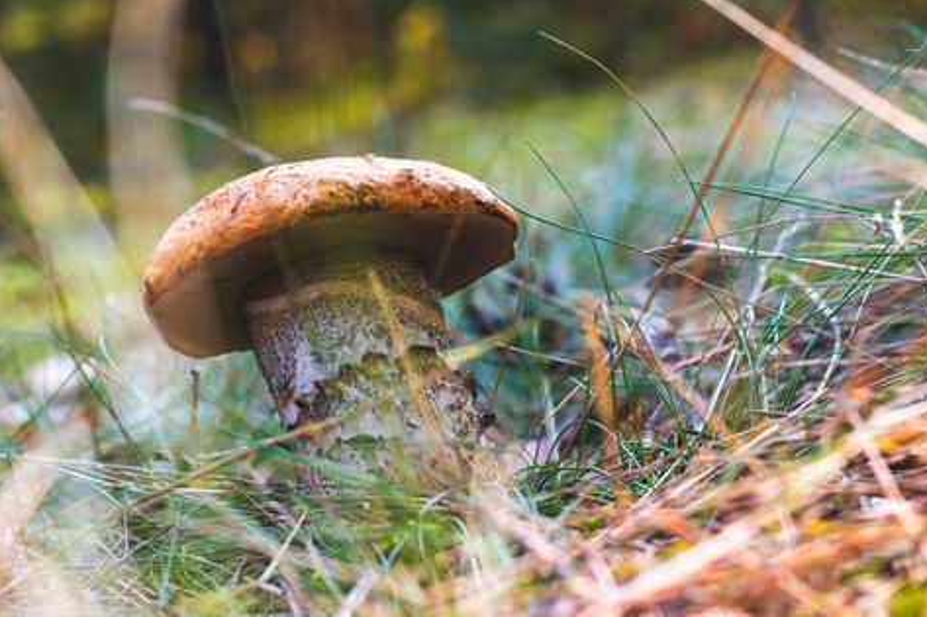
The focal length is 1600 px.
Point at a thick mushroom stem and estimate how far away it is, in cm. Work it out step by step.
Location: (363, 363)
Edges: (287, 269), (449, 471)
Size in pixels = sqrt((449 - 287)^2 + (471 - 269)^2) = 259 px
Actual size ≈ 7.7 cm
Depth = focal length * actual size / size in pixels = 1600 * 7.7 / 259 = 47.6 cm
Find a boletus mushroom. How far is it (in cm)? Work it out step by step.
Location: (340, 300)
Edges: (183, 214), (485, 414)
Size in pixels = sqrt((485 - 183)^2 + (414 - 214)^2) = 362 px
Actual size ≈ 10.7 cm
Depth = focal length * actual size / size in pixels = 1600 * 10.7 / 362 = 47.3 cm
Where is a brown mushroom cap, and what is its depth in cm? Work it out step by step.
Location: (312, 230)
Edges: (144, 281), (496, 198)
Size in pixels = sqrt((496 - 144)^2 + (281 - 198)^2) = 362 px
Actual size ≈ 10.4 cm
Depth = focal length * actual size / size in pixels = 1600 * 10.4 / 362 = 46.0 cm
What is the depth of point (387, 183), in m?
0.45
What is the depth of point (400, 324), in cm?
47.9
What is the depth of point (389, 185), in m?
0.45
